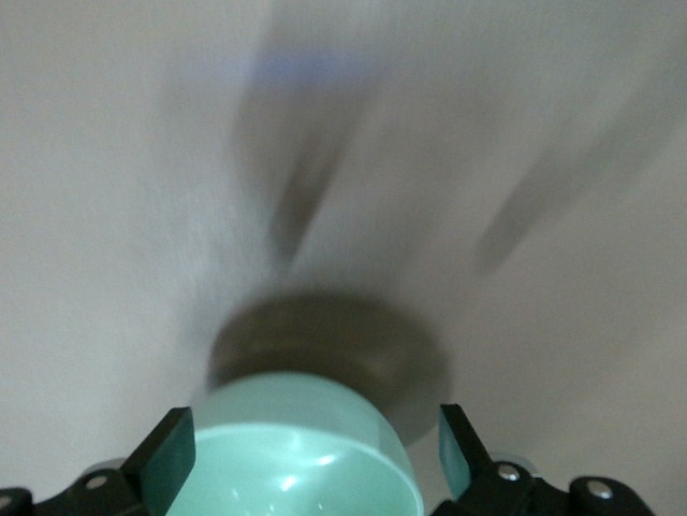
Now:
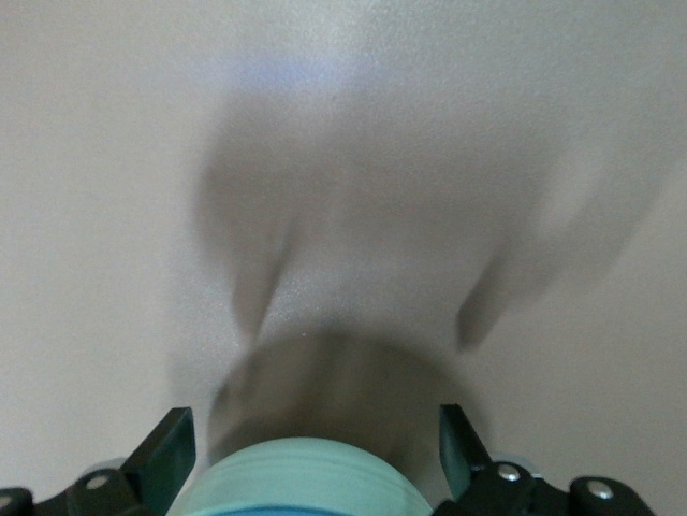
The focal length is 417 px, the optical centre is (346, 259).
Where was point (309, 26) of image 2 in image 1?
[365, 18]
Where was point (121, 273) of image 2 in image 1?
[151, 217]
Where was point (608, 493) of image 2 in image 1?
on the gripper
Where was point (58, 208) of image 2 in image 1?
[96, 150]
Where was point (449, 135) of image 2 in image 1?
[469, 136]
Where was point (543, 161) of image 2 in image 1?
[543, 169]
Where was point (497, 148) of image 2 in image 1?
[508, 153]
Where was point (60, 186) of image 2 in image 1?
[101, 130]
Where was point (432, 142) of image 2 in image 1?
[454, 139]
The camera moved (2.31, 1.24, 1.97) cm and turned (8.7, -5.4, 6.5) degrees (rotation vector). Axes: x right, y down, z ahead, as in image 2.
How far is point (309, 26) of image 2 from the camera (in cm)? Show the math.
Match in image 1: (365, 18)
Lens distortion: small
With the camera's turn undone = (365, 18) rotated by (-8.7, 5.4, -6.5) degrees = (380, 92)
Parallax in x = 380 - 309 = 71 px
Pixels from centre = 380 - 346 = 34 px
Depth = (focal length * move right - pixels from centre * move ahead) / parallax = (417 * 2.31 - 34 * 1.97) / 71 = (963.27 - 66.98) / 71 = 896.29 / 71 = 12.6 cm
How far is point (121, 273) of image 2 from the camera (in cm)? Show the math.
Match in image 1: (151, 217)
Lens distortion: small
With the camera's turn undone = (151, 217) rotated by (-8.7, 5.4, -6.5) degrees = (197, 300)
Parallax in x = 197 - 121 = 76 px
Pixels from centre = 197 - 346 = -149 px
Depth = (focal length * move right - pixels from centre * move ahead) / parallax = (417 * 2.31 - (-149) * 1.97) / 76 = (963.27 - (-293.53)) / 76 = 1256.8 / 76 = 16.5 cm
